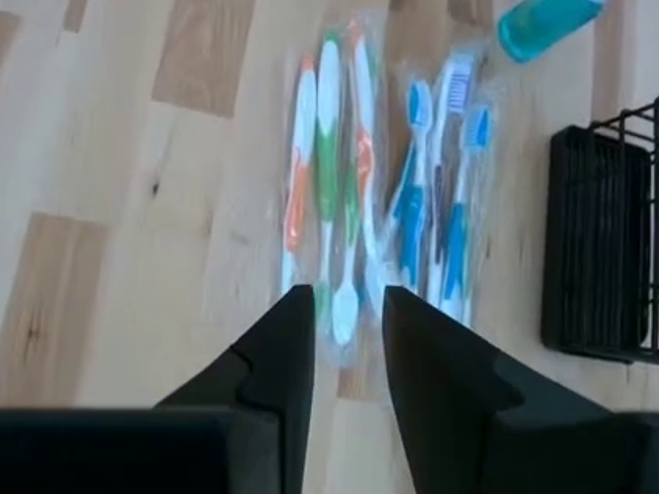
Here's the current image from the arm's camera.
Operator: In the direction the gripper is pointing, how far off is the teal bottle at <562, 5>?
Robot: Approx. 247 millimetres
Operator: What is the two-direction offset between the gripper axis and the teal bottle at <562, 5>?
Robot: Right 152 millimetres and up 70 millimetres
Operator: fingertips—the toothbrush at <329, 83> distance?
Robot: Approx. 225 millimetres
